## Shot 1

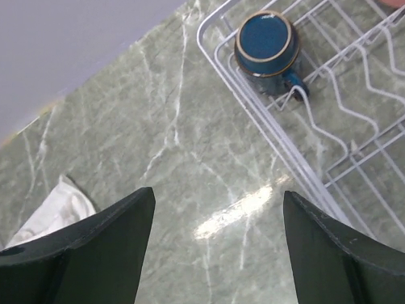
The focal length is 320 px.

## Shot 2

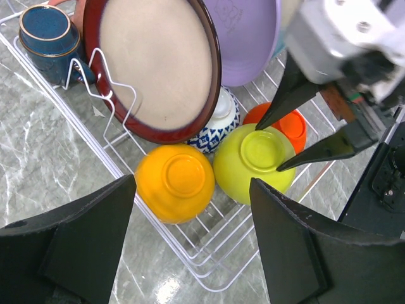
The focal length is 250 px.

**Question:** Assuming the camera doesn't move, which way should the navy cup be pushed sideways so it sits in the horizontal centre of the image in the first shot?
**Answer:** Left.

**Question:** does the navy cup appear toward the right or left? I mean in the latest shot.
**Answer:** Left.

